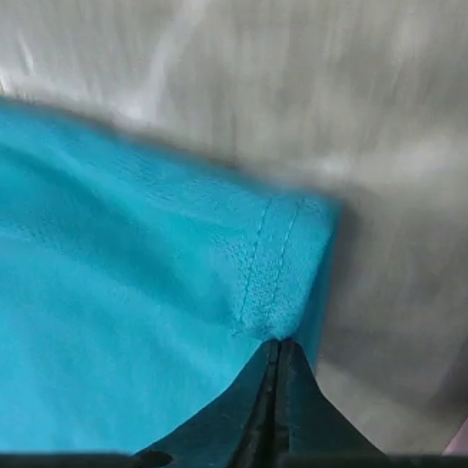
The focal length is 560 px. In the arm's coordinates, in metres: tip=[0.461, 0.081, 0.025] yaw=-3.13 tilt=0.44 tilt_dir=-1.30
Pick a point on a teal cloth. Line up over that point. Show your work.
Teal cloth: pixel (52, 284)
Where the gripper would land: (286, 334)
Error right in the image ≈ -0.067 m
Error up in the image ≈ 0.013 m
Image right, in the arm's axes = (cos(yaw), sin(yaw)) = (cos(-3.13), sin(-3.13)) = (-1.000, -0.012)
Image up, in the arm's axes = (-sin(yaw), cos(yaw)) = (0.012, -1.000)
Move = error right × image right + error up × image up = -0.067 × (-1.000, -0.012) + 0.013 × (0.012, -1.000) = (0.067, -0.012) m
Goal = tip + move = (0.461, 0.081) + (0.067, -0.012) = (0.528, 0.069) m
Length of the move = √(0.067² + (-0.012)²) = 0.068 m
Lined up before moving (within 0.02 m)? 0.068 ≥ 0.02, so no
